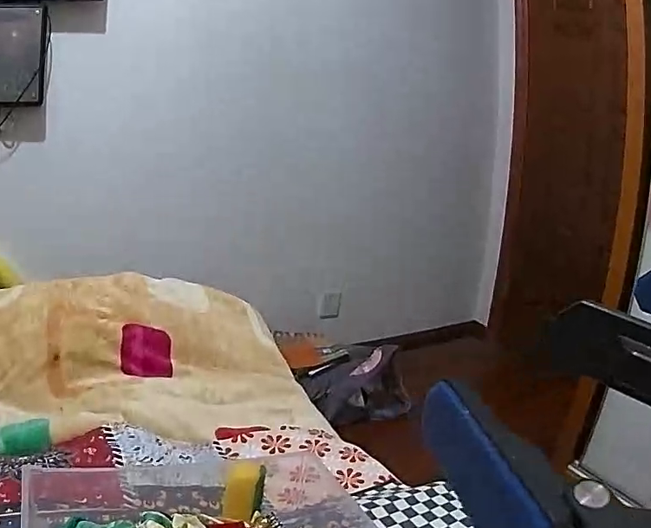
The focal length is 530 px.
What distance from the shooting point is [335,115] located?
1841mm

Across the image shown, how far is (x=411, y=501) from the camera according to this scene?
0.524 metres

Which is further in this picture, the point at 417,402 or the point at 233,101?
the point at 417,402

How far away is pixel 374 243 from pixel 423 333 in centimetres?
54.9

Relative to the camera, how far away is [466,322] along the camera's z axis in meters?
2.519

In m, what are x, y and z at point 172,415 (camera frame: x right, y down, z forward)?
(-0.202, 0.211, 0.689)

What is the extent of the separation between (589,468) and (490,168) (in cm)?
143.5

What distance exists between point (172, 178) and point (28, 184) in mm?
447

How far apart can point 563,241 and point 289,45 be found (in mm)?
1343

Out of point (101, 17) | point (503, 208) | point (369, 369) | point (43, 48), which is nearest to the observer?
point (43, 48)

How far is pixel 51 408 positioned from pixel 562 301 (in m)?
2.006

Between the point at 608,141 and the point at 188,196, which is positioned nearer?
the point at 188,196

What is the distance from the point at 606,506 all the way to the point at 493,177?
8.041 feet

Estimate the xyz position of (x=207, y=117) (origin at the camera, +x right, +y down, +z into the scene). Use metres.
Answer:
(-0.361, -0.461, 1.597)

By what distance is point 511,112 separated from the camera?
7.392 ft

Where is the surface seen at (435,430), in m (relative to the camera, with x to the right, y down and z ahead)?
(0.028, 0.040, 0.123)

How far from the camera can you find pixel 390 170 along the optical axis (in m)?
2.034

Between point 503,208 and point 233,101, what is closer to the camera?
point 233,101

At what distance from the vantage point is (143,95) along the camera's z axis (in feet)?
4.827

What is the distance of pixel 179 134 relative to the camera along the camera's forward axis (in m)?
1.563

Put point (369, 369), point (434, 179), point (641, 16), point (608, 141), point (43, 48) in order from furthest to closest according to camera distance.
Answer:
point (434, 179) > point (608, 141) > point (369, 369) > point (43, 48) > point (641, 16)

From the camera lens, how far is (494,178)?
7.781 ft

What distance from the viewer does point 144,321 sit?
821mm
